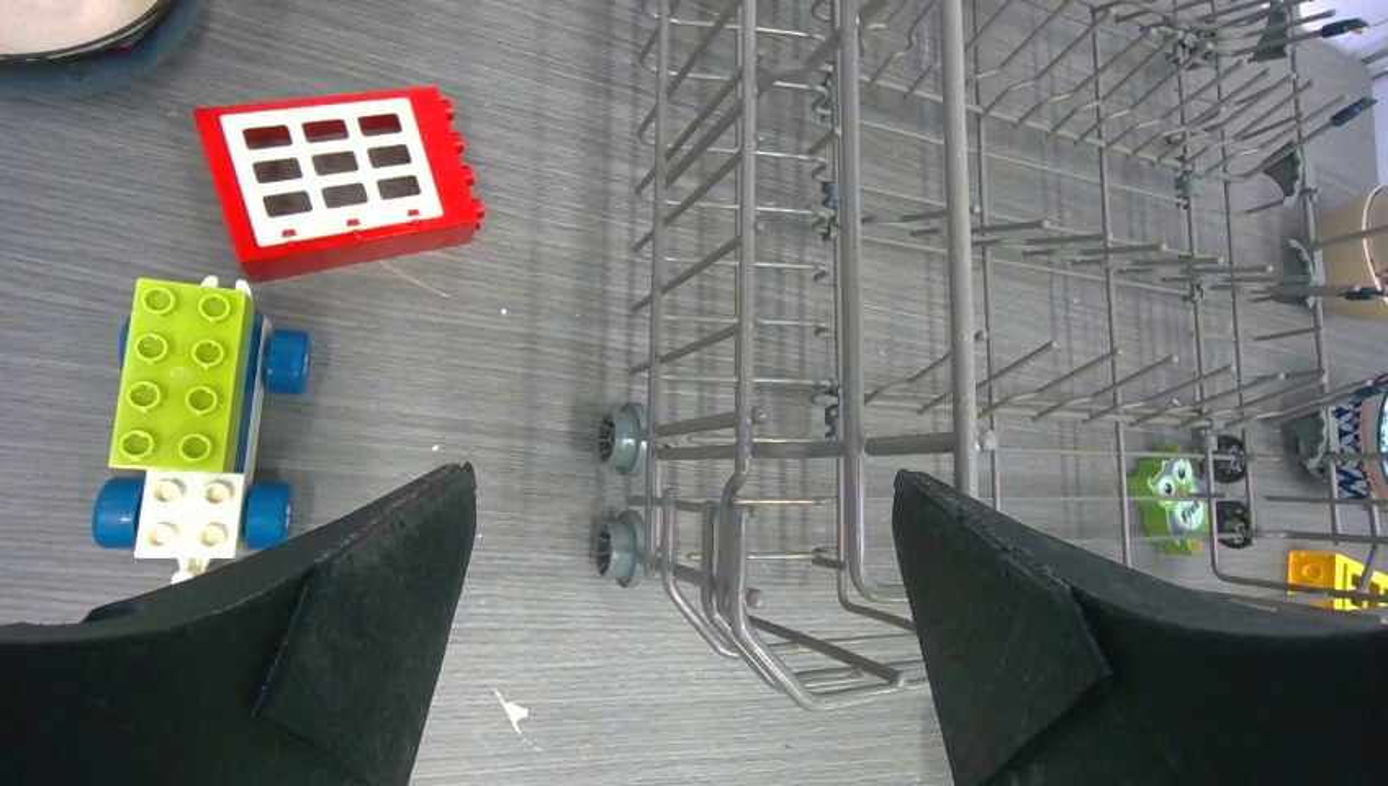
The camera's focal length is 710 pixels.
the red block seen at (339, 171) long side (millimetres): 97
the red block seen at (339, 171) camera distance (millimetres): 294
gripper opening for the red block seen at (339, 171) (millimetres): 69
